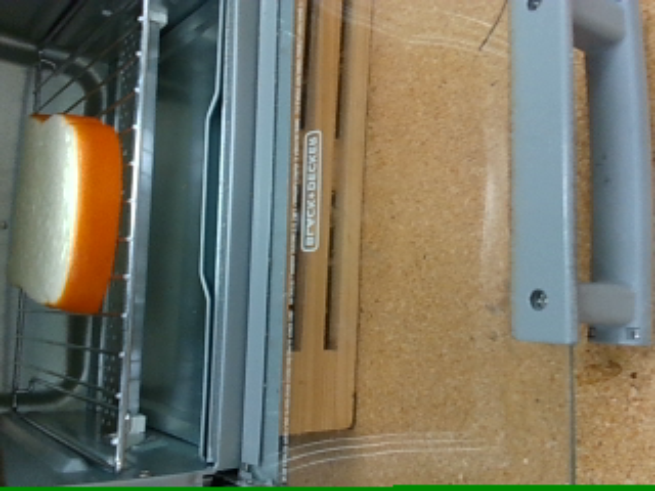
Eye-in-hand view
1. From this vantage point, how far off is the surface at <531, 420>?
Approx. 27.2 centimetres.
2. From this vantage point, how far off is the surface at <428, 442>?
Approx. 31.4 centimetres.
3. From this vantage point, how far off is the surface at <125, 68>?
Approx. 42.9 centimetres.
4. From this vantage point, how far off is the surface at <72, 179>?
Approx. 30.0 centimetres.
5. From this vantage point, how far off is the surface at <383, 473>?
Approx. 33.6 centimetres.
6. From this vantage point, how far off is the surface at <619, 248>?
Approx. 22.6 centimetres.
